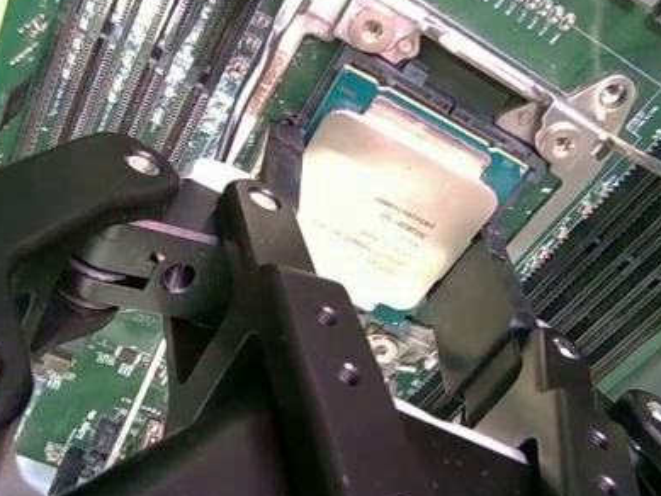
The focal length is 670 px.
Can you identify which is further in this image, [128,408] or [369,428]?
[128,408]

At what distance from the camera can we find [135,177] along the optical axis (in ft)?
0.332

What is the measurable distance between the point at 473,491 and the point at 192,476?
0.036 meters

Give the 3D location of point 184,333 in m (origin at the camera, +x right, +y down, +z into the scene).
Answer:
(-0.024, 0.014, 0.112)

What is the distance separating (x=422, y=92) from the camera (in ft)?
0.447

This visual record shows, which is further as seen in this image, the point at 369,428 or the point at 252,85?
the point at 252,85

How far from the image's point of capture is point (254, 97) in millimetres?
140

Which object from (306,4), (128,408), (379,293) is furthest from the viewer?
(128,408)

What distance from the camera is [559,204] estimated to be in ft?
0.504

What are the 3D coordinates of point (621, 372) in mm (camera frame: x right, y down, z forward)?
(80, 34, 183)

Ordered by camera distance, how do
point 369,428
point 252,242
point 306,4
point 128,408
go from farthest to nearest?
point 128,408, point 306,4, point 252,242, point 369,428

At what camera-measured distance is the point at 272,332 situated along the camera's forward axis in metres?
0.083

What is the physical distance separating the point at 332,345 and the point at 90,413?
5.82 inches

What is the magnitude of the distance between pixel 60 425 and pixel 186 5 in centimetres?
14.0

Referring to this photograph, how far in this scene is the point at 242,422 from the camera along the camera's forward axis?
0.243 ft

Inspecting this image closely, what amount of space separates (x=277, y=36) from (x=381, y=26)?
2.1cm

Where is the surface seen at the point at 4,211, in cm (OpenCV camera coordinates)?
(-4.0, -0.4, 8.2)

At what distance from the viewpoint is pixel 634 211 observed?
154mm

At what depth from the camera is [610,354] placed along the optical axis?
17.9 cm

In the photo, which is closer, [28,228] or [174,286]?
[28,228]

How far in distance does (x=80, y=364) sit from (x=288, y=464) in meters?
0.138

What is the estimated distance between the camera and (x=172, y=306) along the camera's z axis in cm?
10.8

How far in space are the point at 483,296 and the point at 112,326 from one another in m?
0.101
